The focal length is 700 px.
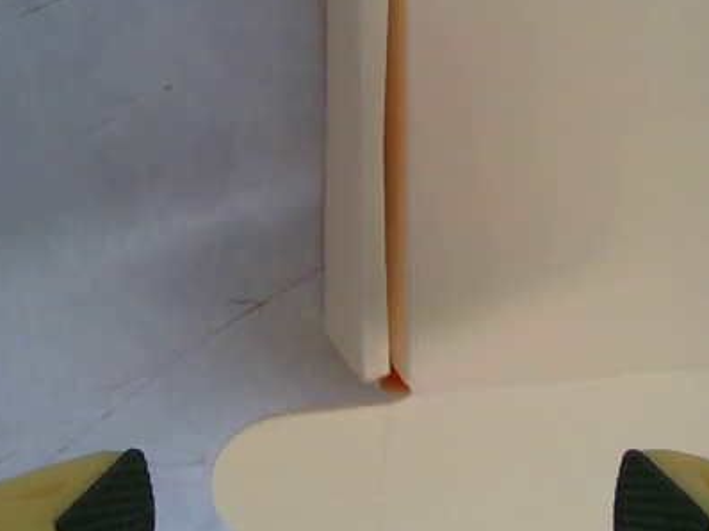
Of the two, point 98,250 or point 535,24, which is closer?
point 535,24

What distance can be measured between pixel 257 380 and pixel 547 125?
0.089 meters

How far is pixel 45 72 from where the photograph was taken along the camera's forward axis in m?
0.148

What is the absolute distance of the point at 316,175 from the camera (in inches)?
6.53

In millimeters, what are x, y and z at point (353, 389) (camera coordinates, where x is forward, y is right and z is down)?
(176, 0, 30)

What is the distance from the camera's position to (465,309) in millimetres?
134

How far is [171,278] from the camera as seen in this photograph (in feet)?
0.528

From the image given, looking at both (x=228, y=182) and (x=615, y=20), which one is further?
(x=228, y=182)

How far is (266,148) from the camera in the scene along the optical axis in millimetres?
162

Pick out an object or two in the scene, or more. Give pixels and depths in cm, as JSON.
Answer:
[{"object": "box", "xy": [638, 132], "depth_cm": 13.9}]

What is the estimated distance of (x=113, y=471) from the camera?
3.31 inches

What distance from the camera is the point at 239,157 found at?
16.1cm

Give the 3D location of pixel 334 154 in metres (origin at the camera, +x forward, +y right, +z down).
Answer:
(0.157, -0.005, -0.025)

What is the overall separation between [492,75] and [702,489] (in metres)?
0.081

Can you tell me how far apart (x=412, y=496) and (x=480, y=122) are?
0.084 metres

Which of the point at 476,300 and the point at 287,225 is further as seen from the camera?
the point at 287,225

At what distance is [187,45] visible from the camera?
15.4 cm
